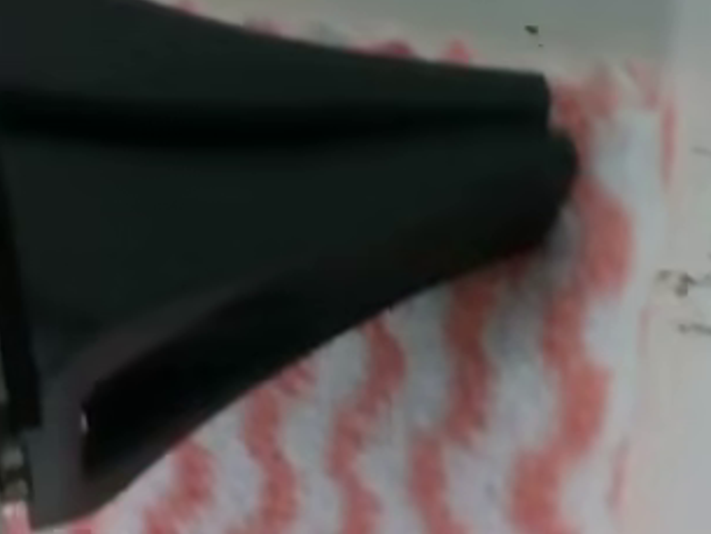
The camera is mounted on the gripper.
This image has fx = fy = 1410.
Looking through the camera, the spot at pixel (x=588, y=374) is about 186 mm away.
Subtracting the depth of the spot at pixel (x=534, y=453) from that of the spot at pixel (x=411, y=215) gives -48 mm.
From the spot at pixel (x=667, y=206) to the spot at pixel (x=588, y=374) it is 24 mm.
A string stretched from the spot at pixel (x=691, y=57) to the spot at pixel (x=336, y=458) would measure 73 mm.
